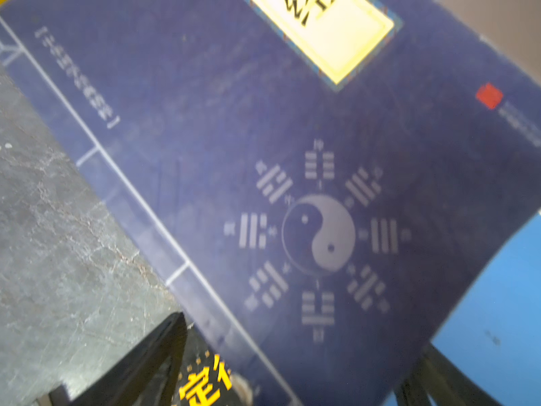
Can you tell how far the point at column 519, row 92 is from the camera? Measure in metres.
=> 0.077
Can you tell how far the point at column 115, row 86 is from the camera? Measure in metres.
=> 0.086
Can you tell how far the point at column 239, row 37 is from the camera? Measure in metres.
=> 0.087
